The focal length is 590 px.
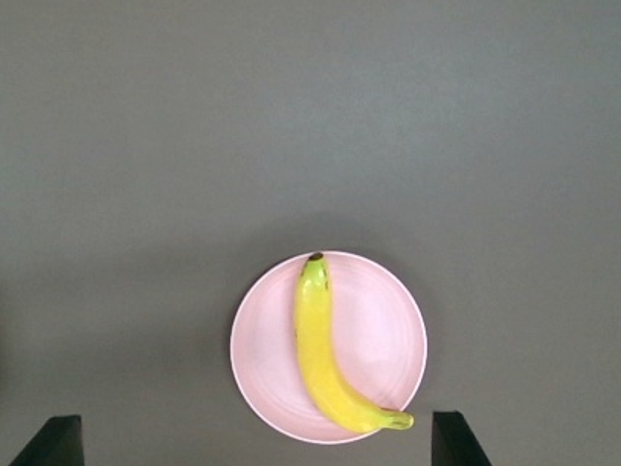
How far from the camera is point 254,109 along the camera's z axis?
23.29 inches

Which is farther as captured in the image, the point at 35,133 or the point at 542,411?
the point at 542,411

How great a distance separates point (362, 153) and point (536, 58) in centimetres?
19.9

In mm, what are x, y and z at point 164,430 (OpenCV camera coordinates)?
(-155, 207, 626)

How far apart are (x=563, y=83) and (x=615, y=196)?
12.7 centimetres

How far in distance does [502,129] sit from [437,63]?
0.09 meters

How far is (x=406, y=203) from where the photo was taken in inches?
23.79

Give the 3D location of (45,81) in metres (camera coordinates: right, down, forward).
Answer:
(-0.270, -0.154, 0.585)

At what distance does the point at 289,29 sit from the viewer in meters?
0.58

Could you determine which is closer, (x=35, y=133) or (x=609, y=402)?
(x=35, y=133)

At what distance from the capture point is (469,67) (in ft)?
1.94

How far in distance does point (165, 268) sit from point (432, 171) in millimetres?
290

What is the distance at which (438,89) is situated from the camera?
0.59 metres

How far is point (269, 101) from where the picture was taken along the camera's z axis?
1.939 ft

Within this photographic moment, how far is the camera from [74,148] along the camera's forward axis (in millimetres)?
593

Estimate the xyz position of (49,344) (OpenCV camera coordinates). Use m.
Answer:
(-0.273, 0.116, 0.615)

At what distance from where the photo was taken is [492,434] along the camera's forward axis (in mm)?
631

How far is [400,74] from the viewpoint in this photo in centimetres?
59.0

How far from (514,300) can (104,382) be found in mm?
436

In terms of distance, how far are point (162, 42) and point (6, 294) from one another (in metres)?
0.31

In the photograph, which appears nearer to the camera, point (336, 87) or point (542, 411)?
point (336, 87)
